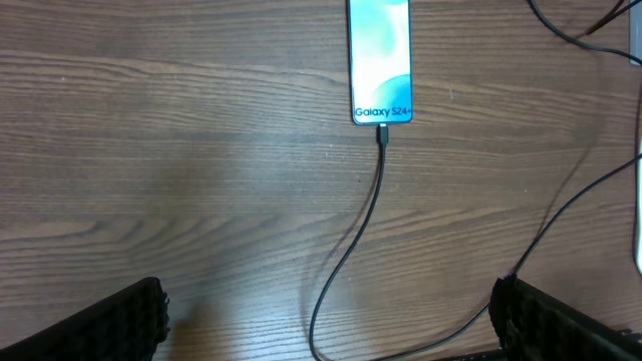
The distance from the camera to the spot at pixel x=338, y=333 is 0.40 meters.
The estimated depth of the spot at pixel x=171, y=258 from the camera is 0.35 meters.
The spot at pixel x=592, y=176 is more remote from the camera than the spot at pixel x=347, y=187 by 0.09 meters.
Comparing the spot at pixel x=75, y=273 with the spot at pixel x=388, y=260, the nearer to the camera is the spot at pixel x=75, y=273.
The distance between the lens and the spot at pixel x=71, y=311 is 0.33 meters.
